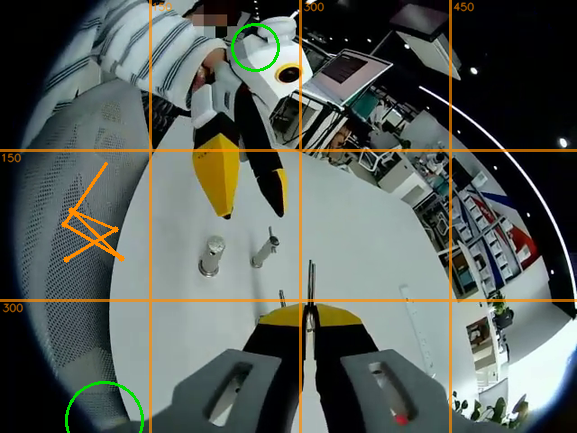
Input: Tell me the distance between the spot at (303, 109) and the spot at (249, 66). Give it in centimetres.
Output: 231.4
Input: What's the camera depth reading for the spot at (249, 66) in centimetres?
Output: 11.7
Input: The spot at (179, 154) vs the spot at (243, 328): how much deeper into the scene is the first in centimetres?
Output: 10.0
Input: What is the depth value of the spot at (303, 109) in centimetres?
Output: 207.0
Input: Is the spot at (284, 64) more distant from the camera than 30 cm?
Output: no
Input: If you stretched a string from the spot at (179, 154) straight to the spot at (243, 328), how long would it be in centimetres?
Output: 31.6
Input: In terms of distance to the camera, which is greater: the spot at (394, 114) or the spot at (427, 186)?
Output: spot at (394, 114)
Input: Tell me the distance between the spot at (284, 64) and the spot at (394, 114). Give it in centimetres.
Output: 609.2
